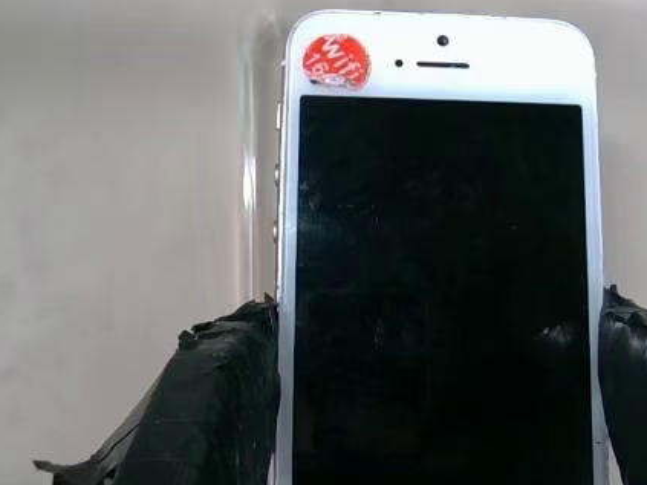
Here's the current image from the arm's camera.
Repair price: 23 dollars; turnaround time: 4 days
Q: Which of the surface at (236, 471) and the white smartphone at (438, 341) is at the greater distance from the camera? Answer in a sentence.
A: Of the pair the surface at (236, 471) and the white smartphone at (438, 341), the one farther out is the white smartphone at (438, 341).
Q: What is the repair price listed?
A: The repair price listed is 23 dollars.
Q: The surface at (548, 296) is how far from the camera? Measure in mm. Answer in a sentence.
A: From the viewpoint of this photo, the surface at (548, 296) is 97 millimeters away.
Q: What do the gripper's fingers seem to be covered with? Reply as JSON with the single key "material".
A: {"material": "black tape"}
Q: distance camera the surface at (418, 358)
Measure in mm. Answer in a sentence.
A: The estimated depth of the surface at (418, 358) from the camera is 96 millimeters.
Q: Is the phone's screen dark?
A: Yes, the phone's screen is dark.
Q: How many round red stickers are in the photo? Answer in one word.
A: One
